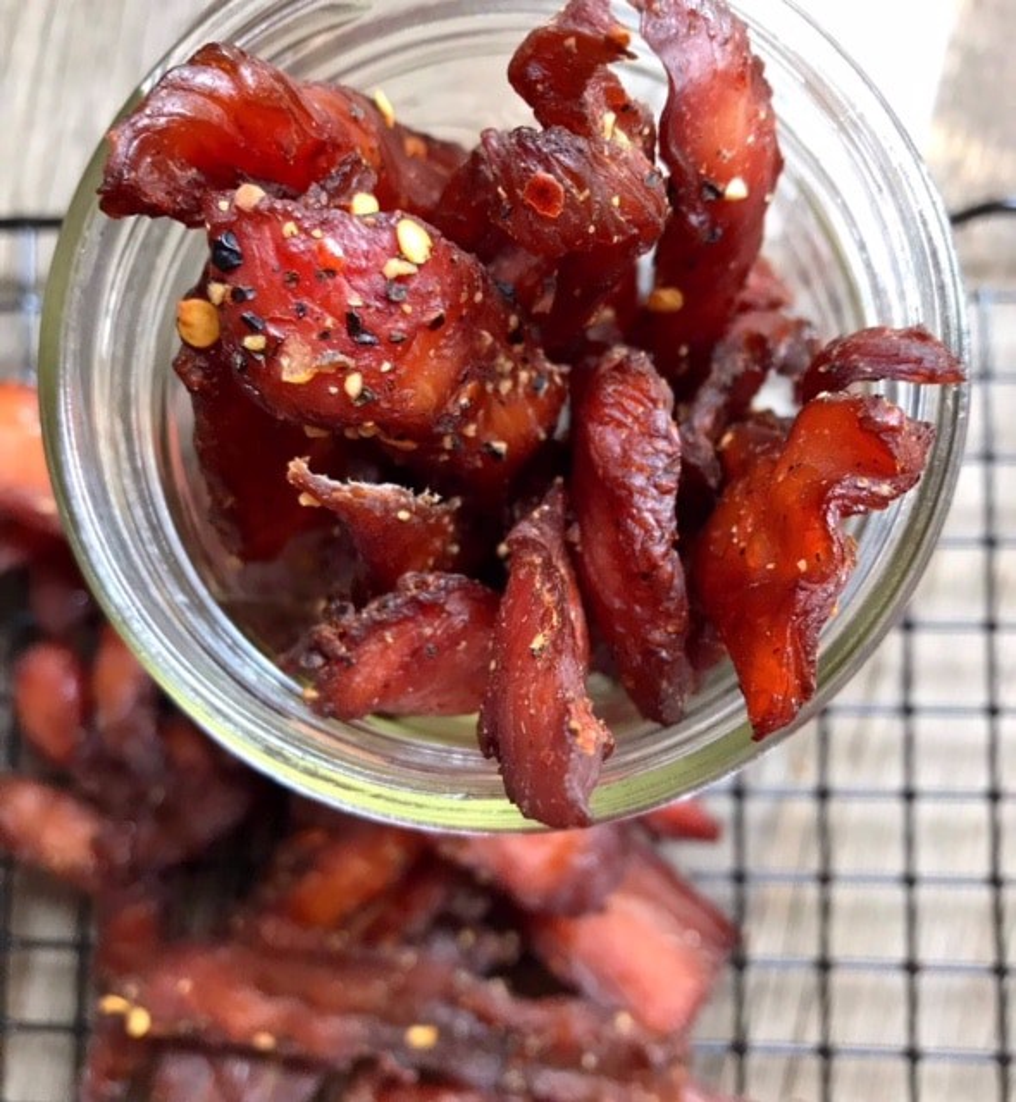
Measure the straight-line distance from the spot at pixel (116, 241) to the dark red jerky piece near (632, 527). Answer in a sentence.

A string stretched from the spot at pixel (116, 241) to the dark red jerky piece near (632, 527) would measure 6.6 cm.

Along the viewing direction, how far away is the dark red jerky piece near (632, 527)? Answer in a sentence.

The distance between the lens and the dark red jerky piece near (632, 527) is 20.3 cm.

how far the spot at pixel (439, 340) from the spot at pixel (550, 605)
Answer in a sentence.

The segment joining the spot at pixel (439, 340) and the spot at pixel (550, 605) has a length of 2.6 cm.

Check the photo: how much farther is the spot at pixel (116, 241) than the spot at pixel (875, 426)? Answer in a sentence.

Seen from the camera, the spot at pixel (116, 241) lies further off than the spot at pixel (875, 426) by about 3.5 cm.

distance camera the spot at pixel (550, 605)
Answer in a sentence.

Along the camera's viewing axis, the spot at pixel (550, 605) is 20.1 cm out.

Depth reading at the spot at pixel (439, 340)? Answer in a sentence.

The estimated depth of the spot at pixel (439, 340) from the camera is 19.6 cm.

